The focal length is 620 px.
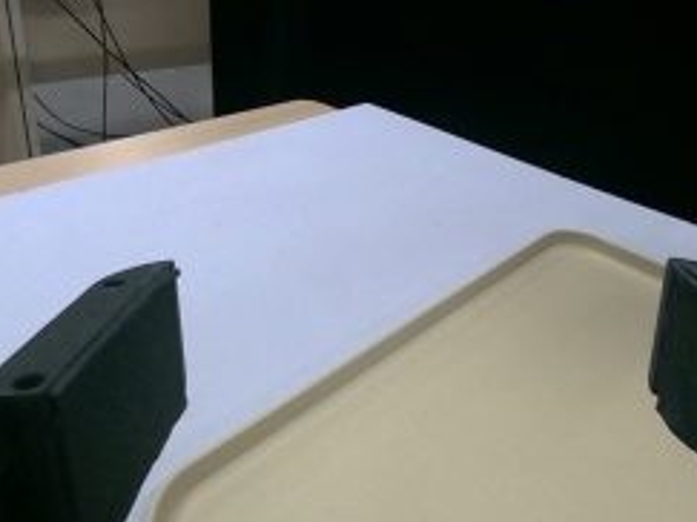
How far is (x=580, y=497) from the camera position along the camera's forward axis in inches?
10.97

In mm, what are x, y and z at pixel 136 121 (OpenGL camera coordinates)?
(-792, 522, -2346)

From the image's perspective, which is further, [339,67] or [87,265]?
[339,67]

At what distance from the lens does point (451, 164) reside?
61.5 centimetres

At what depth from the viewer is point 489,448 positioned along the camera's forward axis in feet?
0.978

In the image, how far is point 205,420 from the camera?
0.303 metres

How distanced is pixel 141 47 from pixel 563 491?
1917 mm

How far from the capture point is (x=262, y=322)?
1.221ft

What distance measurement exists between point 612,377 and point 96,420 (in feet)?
1.106

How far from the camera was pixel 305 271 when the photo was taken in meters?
0.425

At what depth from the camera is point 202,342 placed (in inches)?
13.84

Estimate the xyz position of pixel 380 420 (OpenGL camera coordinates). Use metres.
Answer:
(0.016, -0.078, -0.308)

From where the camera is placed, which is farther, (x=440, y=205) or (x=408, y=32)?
(x=408, y=32)

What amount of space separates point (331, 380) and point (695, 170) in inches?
29.45

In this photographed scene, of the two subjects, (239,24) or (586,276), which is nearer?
(586,276)

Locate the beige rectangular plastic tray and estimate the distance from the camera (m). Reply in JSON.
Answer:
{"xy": [509, 437], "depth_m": 0.306}

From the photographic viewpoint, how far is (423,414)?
0.314 meters

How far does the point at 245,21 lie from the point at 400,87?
19.03 inches
